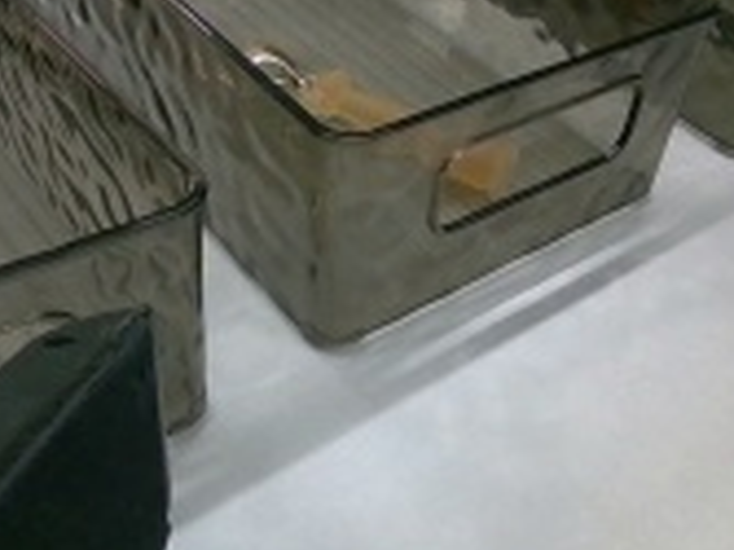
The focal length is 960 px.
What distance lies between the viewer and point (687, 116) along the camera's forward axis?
0.382m

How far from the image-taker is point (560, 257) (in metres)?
0.318

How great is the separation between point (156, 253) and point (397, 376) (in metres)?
0.092

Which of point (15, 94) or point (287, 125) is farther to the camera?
point (15, 94)

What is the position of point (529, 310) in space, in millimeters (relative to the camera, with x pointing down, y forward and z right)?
(11, 299, 52)

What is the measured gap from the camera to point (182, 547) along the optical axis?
0.232 metres

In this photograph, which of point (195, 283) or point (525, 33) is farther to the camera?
point (525, 33)

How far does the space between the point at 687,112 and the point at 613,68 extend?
0.401 feet

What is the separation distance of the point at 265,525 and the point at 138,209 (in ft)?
0.280

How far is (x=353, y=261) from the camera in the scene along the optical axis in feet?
0.850

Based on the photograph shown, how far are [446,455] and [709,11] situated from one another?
16.0 cm

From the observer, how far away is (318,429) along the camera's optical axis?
0.261 meters

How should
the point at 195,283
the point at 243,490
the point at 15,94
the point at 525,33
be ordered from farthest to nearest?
the point at 525,33
the point at 15,94
the point at 243,490
the point at 195,283

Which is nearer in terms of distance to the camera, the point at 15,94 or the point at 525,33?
the point at 15,94

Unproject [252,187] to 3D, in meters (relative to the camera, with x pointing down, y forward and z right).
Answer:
(-0.025, 0.273, -0.031)

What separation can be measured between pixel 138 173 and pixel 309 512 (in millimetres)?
93

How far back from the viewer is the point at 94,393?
0.086 m

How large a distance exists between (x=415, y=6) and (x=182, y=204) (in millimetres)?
249

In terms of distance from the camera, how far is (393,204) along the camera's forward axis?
0.252 m

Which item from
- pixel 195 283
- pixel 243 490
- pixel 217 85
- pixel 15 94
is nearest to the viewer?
pixel 195 283

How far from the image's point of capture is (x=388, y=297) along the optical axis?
0.279 m

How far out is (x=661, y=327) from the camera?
0.973 feet

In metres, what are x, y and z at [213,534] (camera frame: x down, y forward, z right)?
(0.063, 0.235, -0.037)
